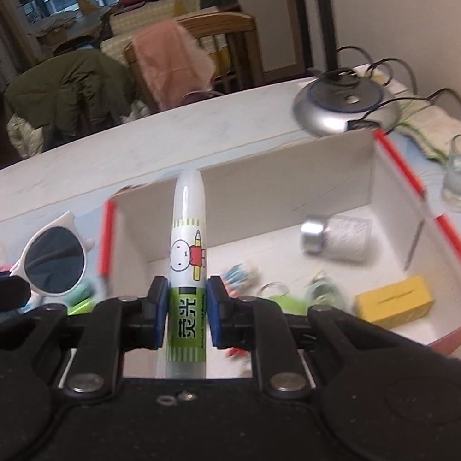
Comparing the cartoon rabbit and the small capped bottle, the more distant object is the small capped bottle.
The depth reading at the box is 287 mm.
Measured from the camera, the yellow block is 254 mm away.
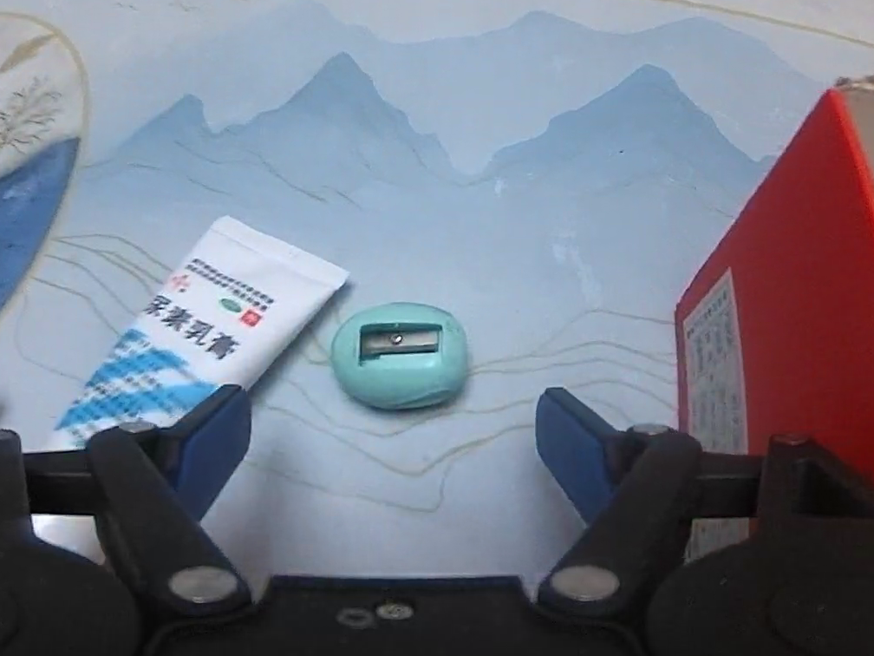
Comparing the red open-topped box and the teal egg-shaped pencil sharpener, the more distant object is the teal egg-shaped pencil sharpener.
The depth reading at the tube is 188 mm.
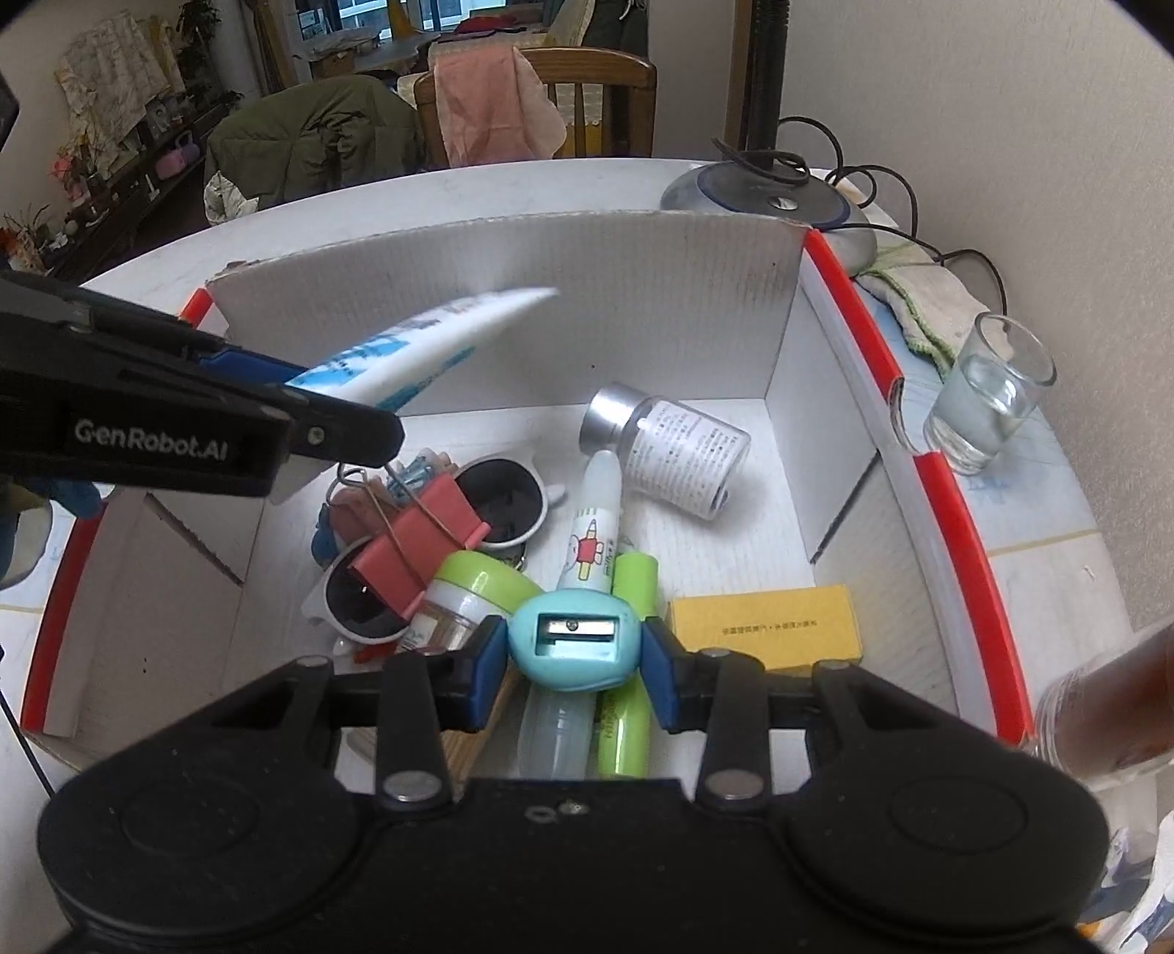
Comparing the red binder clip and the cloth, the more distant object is the cloth.
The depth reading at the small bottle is 221 mm.
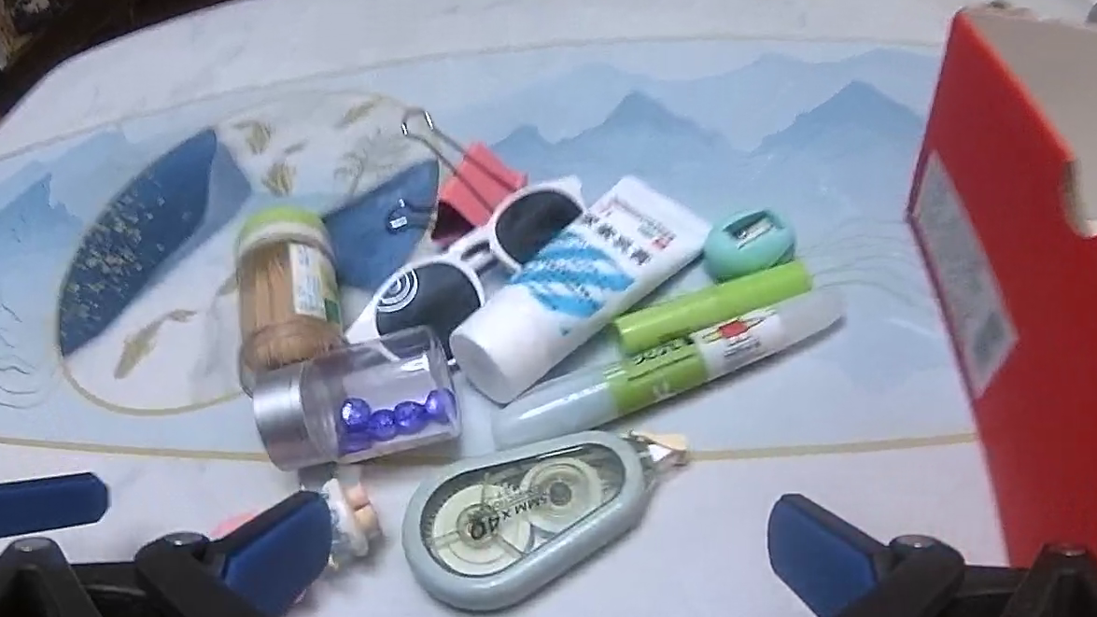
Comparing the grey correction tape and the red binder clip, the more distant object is the red binder clip.
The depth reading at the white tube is 263 mm.
